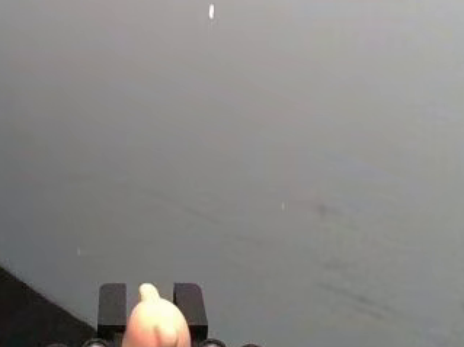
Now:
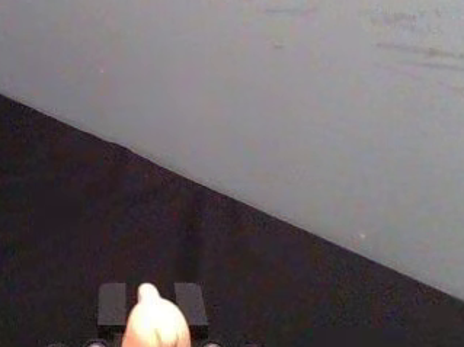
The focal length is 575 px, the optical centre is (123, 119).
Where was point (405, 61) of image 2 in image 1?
[341, 302]
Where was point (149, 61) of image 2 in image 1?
[123, 254]
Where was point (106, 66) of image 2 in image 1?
[84, 249]
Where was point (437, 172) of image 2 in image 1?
out of view
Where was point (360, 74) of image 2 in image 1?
[304, 305]
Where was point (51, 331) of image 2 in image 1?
out of view
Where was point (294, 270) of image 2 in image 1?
out of view
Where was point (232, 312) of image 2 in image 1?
out of view
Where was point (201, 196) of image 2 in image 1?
out of view
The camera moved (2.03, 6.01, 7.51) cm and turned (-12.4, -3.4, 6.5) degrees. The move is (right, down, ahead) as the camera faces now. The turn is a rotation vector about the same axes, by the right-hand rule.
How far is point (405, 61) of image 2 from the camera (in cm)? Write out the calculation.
In image 1: (341, 302)
Lens distortion: small
Without the rotation = (341, 302) rotated by (12.4, 3.4, -6.5) degrees = (384, 148)
Shift in y = 148 - 61 = 87 px
Pixels from centre = 148 - 119 = 29 px
Depth = (focal length · move down - pixels from centre · move ahead) / shift = (575 · 6.01 - 29 · 7.51) / 87 = (3455.75 - 217.79) / 87 = 3237.96 / 87 = 37.2 cm
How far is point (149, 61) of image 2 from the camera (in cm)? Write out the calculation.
In image 1: (123, 254)
Lens distortion: small
Without the rotation = (123, 254) rotated by (12.4, 3.4, -6.5) degrees = (165, 125)
Shift in y = 125 - 61 = 64 px
Pixels from centre = 125 - 119 = 6 px
Depth = (focal length · move down - pixels from centre · move ahead) / shift = (575 · 6.01 - 6 · 7.51) / 64 = (3455.75 - 45.06) / 64 = 3410.69 / 64 = 53.3 cm
